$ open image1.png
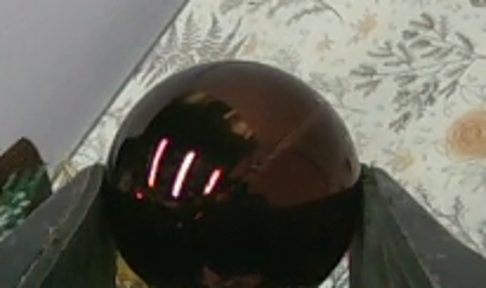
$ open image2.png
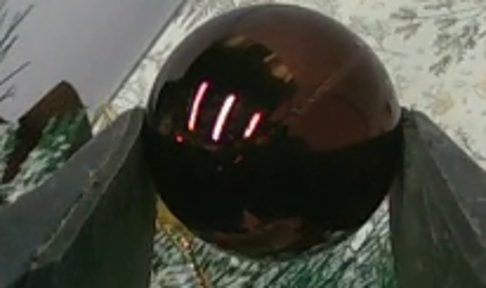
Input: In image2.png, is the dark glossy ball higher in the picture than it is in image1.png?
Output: yes
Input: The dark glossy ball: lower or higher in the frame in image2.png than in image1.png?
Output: higher
